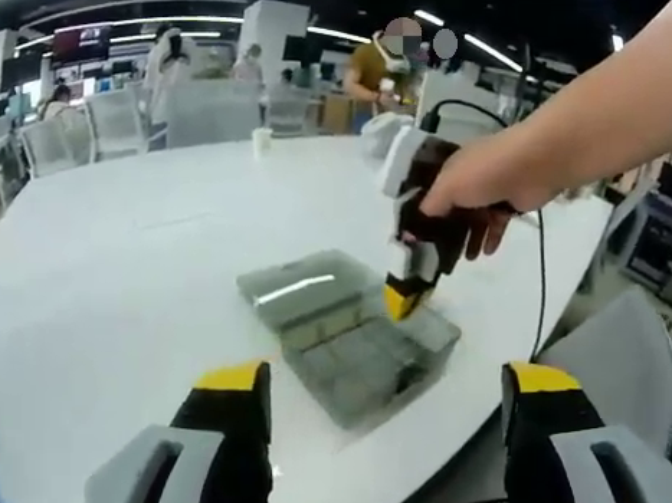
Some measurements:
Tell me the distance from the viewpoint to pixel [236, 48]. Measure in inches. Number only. 172.6
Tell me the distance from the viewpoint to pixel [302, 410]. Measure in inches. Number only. 10.4
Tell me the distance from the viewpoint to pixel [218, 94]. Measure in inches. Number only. 44.4
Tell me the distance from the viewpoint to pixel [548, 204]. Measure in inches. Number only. 35.8
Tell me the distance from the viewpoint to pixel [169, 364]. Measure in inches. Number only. 11.2
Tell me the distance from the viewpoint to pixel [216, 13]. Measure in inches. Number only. 148.6
